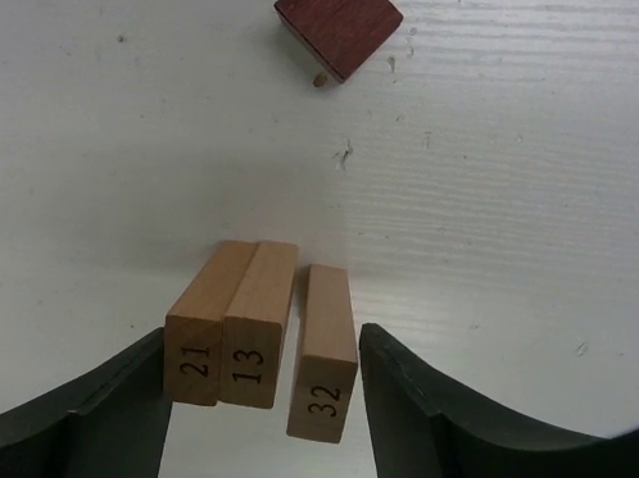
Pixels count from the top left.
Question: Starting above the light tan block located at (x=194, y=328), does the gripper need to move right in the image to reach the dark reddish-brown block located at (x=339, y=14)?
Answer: yes

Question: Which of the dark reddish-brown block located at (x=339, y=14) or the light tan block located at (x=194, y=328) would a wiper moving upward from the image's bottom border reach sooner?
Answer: the light tan block

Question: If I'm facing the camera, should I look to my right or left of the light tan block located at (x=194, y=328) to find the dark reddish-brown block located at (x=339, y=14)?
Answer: left

